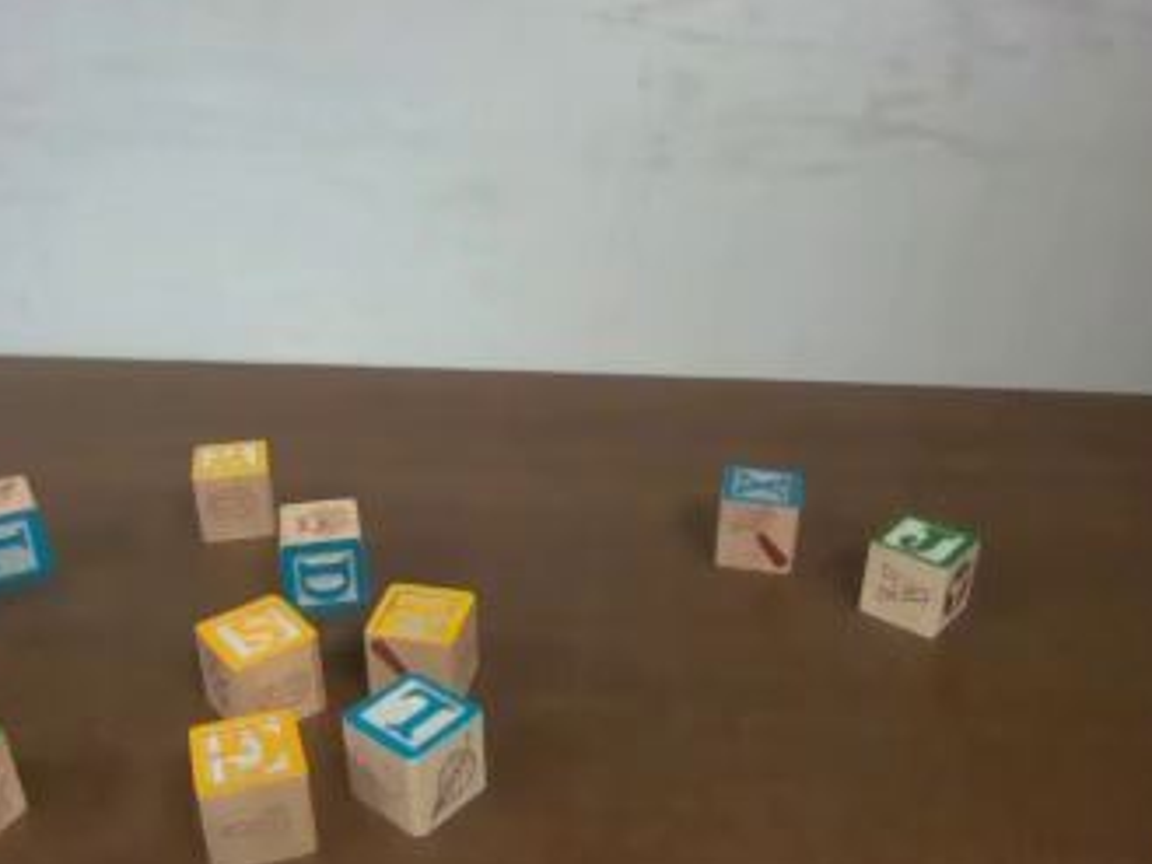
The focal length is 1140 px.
the cube at 250,757 depth estimate (centimetres)	32
the cube at 250,757_width (centimetres)	3
depth at the blue block at 1,543 (centimetres)	44
